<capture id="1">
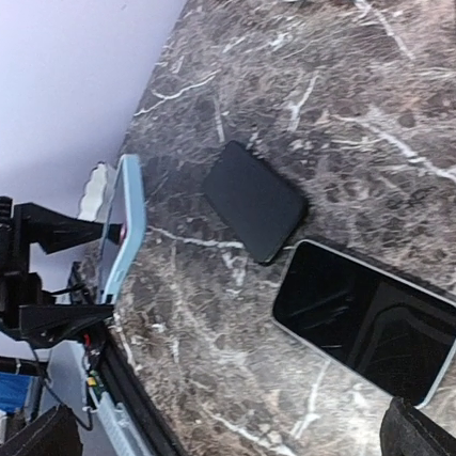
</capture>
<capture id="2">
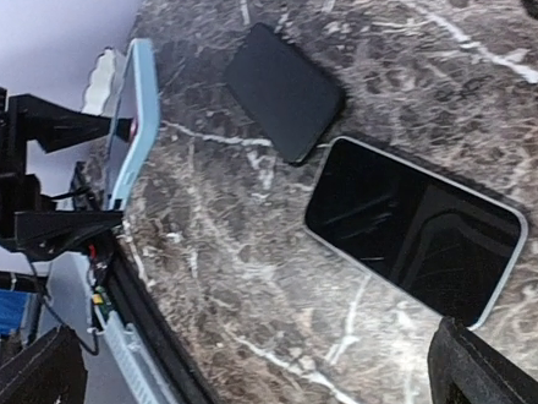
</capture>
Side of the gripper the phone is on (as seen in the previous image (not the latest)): right
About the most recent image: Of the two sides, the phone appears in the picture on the right.
